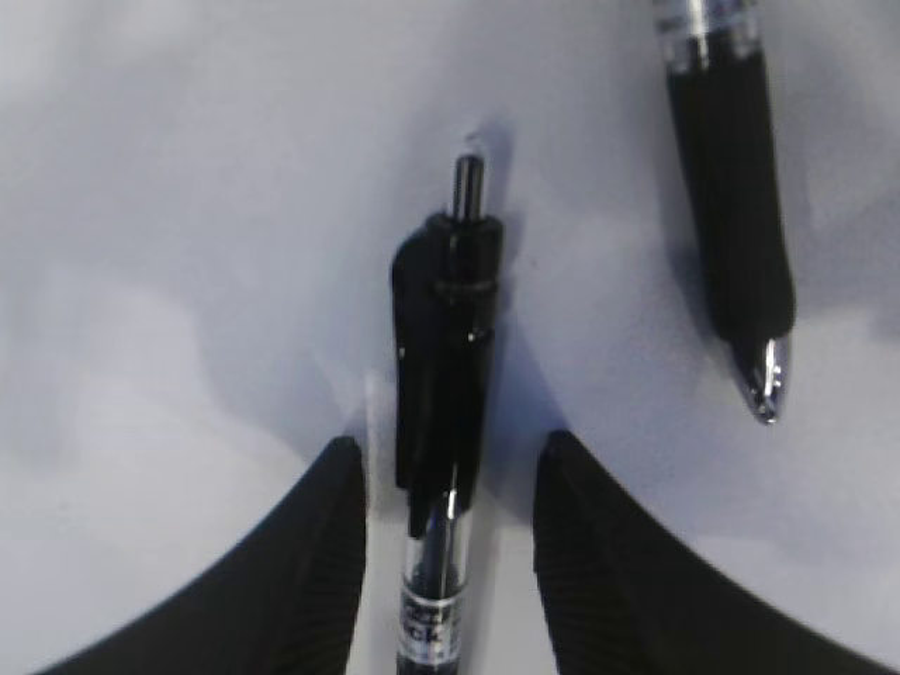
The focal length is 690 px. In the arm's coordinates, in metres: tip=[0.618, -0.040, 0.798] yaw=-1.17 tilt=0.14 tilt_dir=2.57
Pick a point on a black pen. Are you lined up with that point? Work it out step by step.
Black pen: at (447, 423)
Going straight down, the gripper lands at: (446, 455)
Gap right in the picture ≈ 0.000 m
Gap up in the picture ≈ 0.013 m
Picture right, in the arm's axes = (cos(yaw), sin(yaw)) = (cos(-1.17), sin(-1.17)) = (0.390, -0.921)
Picture up, in the arm's axes = (-sin(yaw), cos(yaw)) = (0.921, 0.390)
Move = gap right × picture right + gap up × picture up = 0.000 × (0.390, -0.921) + 0.013 × (0.921, 0.390) = (0.012, 0.005) m
Target = tip + move = (0.618, -0.040) + (0.012, 0.005) = (0.630, -0.035) m
Length of the move = √(0.012² + 0.005²) = 0.013 m
Lined up (within 0.02 m)? 0.013 < 0.02, so yes
